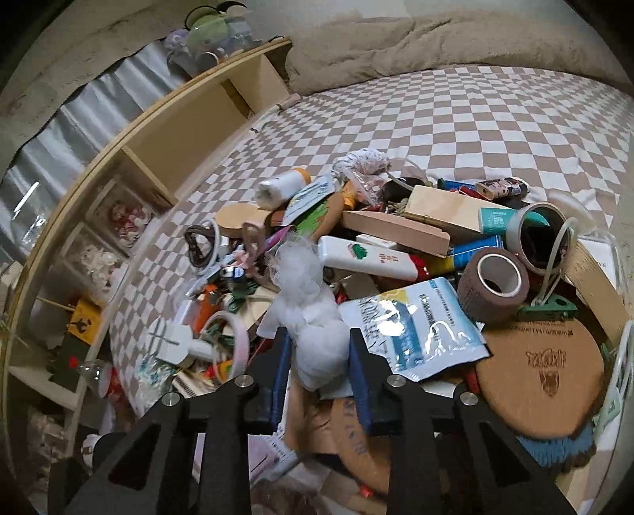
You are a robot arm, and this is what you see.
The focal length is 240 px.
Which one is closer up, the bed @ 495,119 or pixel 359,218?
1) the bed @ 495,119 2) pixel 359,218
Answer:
2
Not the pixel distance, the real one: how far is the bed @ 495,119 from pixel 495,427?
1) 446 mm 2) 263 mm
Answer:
1
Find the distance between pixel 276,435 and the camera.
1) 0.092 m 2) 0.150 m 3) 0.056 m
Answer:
2
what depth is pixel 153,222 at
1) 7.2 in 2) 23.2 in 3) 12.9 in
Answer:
2
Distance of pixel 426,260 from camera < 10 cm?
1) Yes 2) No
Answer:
2
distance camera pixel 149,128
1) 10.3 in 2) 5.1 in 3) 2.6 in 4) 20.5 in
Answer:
4
